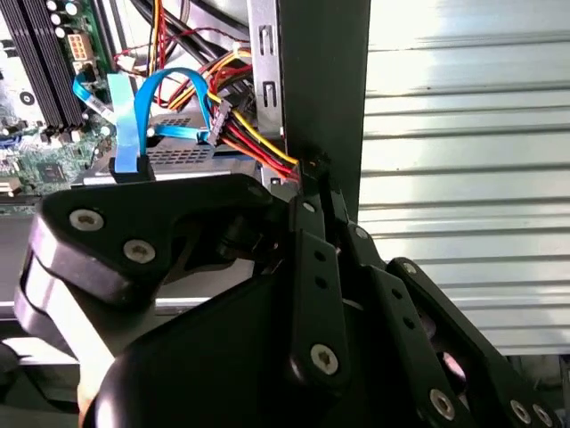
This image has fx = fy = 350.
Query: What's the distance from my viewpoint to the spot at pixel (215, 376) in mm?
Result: 61 millimetres
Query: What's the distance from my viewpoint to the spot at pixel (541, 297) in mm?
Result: 446 millimetres
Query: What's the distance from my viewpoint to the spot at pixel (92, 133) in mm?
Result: 323 millimetres
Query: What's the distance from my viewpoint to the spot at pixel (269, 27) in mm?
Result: 143 millimetres
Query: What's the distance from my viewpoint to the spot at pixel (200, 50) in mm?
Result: 241 millimetres
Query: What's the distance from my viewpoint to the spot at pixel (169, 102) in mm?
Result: 262 millimetres
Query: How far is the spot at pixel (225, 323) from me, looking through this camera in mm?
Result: 72 millimetres
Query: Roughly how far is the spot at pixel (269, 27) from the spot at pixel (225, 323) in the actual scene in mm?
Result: 122 millimetres
